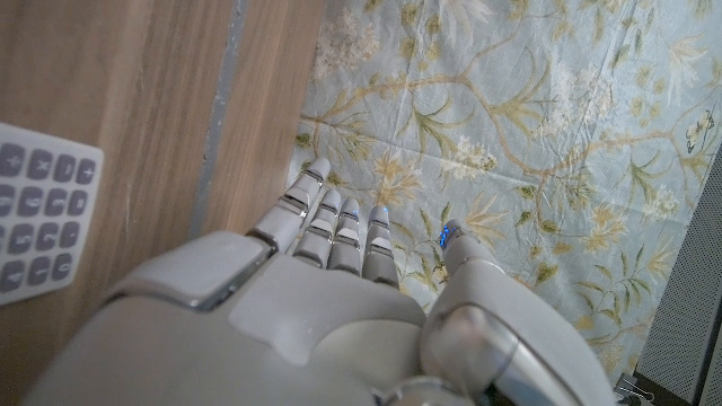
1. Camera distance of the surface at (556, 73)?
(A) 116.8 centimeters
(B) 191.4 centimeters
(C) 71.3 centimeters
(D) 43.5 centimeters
(D)
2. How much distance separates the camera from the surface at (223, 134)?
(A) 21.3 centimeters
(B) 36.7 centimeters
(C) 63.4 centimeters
(A)
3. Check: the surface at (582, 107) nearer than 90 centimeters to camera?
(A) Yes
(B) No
(A)
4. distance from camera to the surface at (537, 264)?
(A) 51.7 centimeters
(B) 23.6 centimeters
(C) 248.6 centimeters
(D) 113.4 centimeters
(A)
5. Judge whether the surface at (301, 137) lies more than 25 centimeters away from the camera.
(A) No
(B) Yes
(B)
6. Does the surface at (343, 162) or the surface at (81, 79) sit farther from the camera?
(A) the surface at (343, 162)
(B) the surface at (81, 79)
(A)
